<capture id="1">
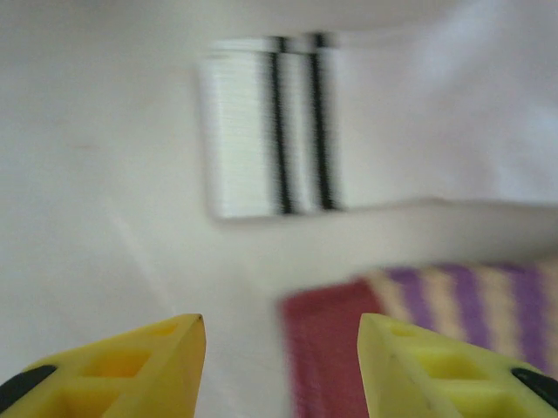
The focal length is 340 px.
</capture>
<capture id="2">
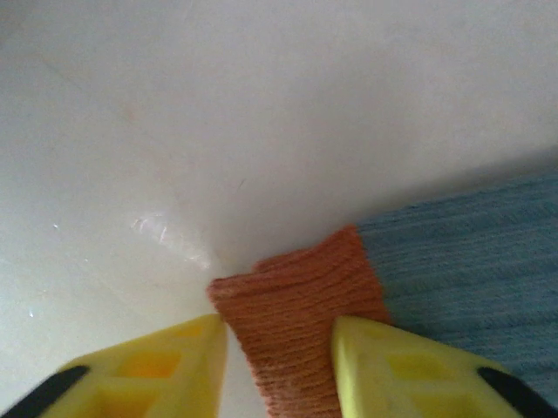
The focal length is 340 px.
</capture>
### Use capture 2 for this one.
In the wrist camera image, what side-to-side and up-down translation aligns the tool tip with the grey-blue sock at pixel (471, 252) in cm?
4.4 centimetres right and 2.7 centimetres up should do it.

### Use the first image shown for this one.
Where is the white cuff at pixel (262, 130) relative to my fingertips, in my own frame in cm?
It needs 0.9 centimetres left, 3.3 centimetres up and 9.0 centimetres forward.

